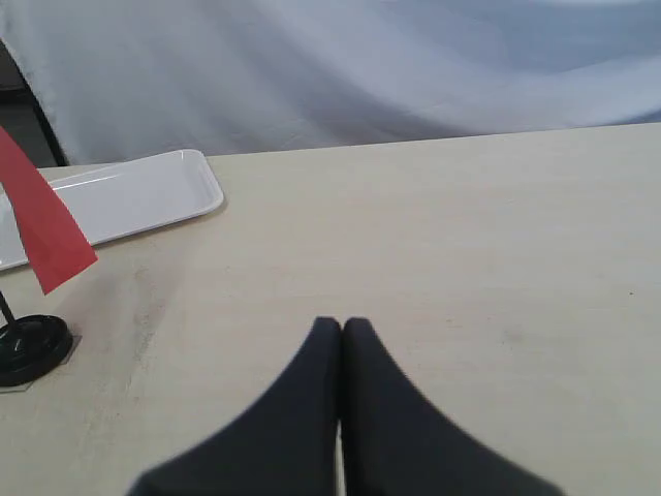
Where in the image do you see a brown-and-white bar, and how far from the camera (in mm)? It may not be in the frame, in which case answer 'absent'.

absent

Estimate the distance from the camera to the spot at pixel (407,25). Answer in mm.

1042 mm, roughly.

